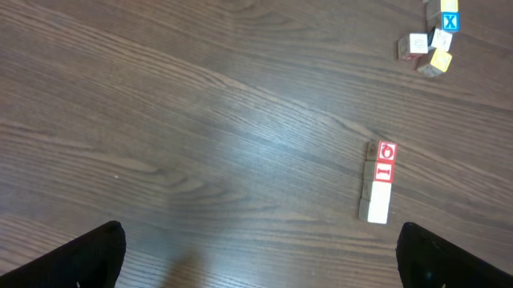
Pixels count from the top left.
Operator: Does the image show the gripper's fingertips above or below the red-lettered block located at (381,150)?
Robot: below
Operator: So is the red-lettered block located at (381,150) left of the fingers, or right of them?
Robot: right
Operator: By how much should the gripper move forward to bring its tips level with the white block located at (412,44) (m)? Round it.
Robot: 0.36 m
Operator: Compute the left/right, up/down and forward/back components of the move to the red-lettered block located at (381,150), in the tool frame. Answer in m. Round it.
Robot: right by 0.19 m; down by 0.11 m; forward by 0.27 m
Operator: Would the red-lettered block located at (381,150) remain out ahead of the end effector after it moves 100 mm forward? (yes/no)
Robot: yes
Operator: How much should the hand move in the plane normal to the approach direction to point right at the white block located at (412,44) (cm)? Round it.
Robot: right by 24 cm; up by 4 cm
